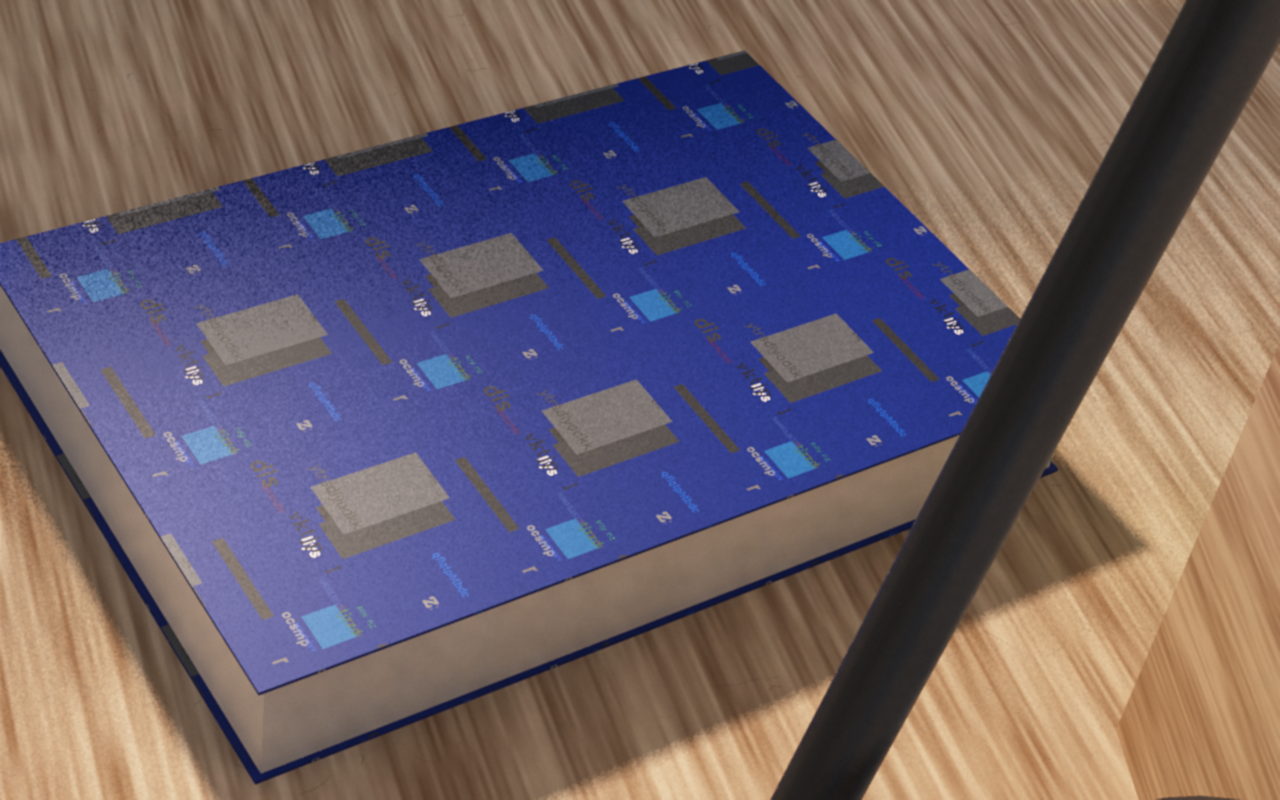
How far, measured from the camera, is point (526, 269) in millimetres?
588

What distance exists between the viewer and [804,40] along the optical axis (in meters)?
0.734

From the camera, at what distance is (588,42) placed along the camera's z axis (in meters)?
0.717

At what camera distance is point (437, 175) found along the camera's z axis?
61.1cm

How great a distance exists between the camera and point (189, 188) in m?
0.641

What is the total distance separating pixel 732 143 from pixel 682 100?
2.2cm

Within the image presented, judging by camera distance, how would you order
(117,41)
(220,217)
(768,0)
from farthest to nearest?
(768,0) → (117,41) → (220,217)

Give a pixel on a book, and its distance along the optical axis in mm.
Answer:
(494,393), 554 mm

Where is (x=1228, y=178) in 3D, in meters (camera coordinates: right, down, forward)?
(0.176, -0.066, 0.710)

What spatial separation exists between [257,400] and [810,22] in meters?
0.272

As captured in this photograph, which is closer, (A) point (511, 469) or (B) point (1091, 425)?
(A) point (511, 469)

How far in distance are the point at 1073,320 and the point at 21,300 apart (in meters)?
0.327

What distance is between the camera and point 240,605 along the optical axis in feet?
1.626

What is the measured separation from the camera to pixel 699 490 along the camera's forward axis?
0.539 metres

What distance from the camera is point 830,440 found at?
557 mm

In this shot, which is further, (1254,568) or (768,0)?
(768,0)

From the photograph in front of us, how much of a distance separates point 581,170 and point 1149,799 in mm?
218

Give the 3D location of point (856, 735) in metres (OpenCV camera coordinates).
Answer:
(0.031, 0.048, 0.338)
